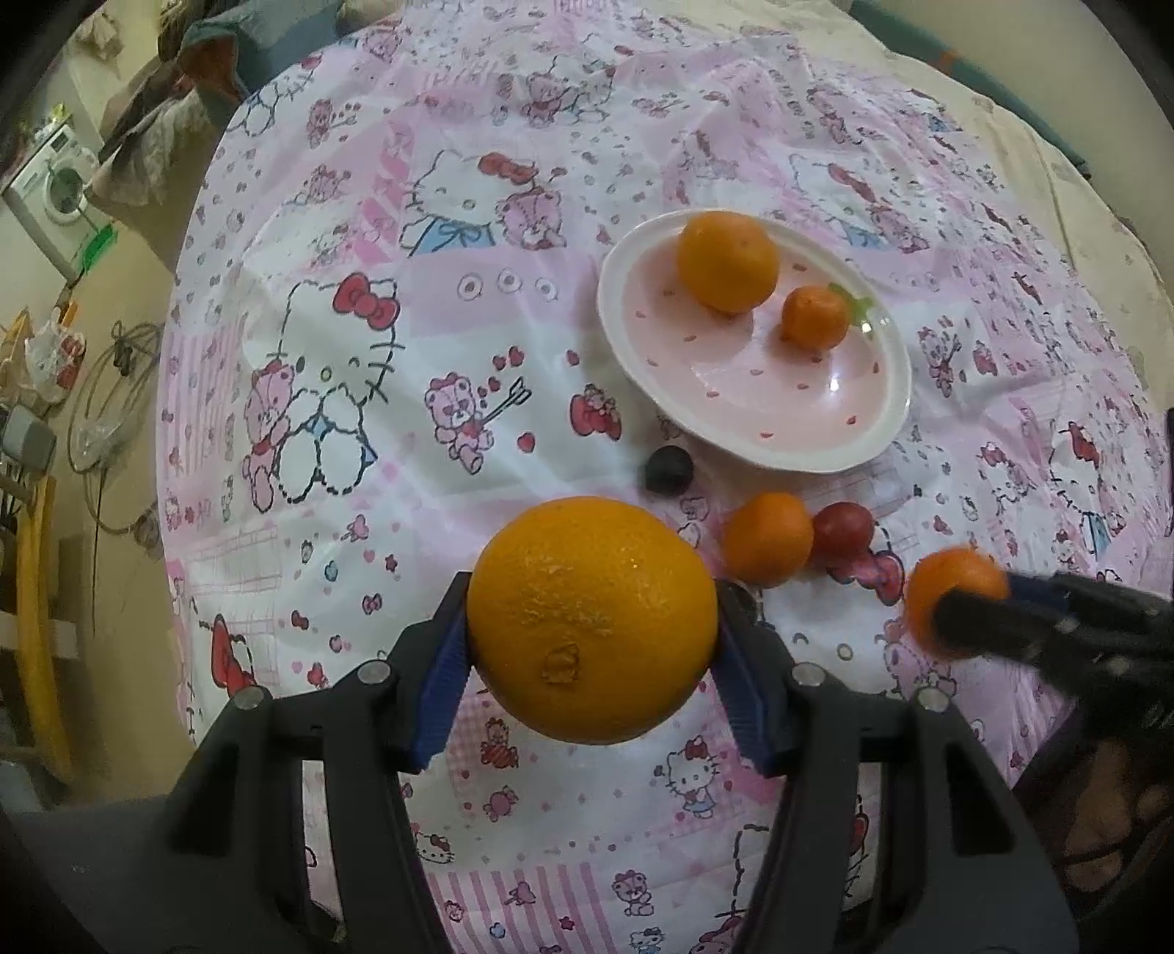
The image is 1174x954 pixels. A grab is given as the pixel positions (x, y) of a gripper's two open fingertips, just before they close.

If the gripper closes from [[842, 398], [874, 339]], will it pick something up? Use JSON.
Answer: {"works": false, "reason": "misses"}

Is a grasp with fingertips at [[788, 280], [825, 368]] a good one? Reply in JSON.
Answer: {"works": true}

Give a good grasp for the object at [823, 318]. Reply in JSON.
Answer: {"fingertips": [[795, 281], [833, 368]]}

